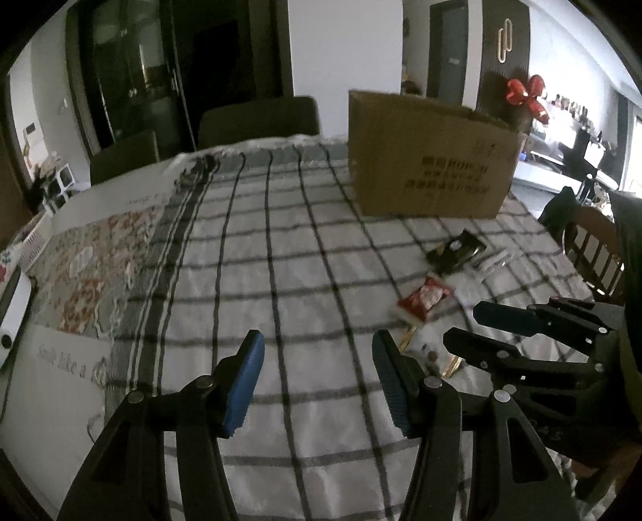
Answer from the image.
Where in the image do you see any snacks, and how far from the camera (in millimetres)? (457, 252), 258 millimeters
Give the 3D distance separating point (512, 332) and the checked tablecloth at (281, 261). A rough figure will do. 233 millimeters.
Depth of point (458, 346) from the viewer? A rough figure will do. 129 millimeters.
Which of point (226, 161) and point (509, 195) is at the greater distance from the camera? Point (226, 161).
